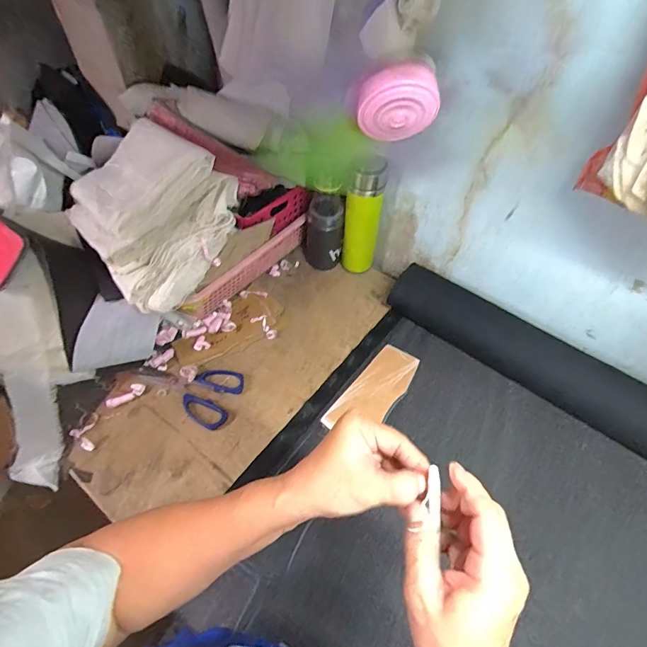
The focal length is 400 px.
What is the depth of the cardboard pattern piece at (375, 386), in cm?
64.8
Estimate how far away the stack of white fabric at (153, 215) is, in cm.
60.6
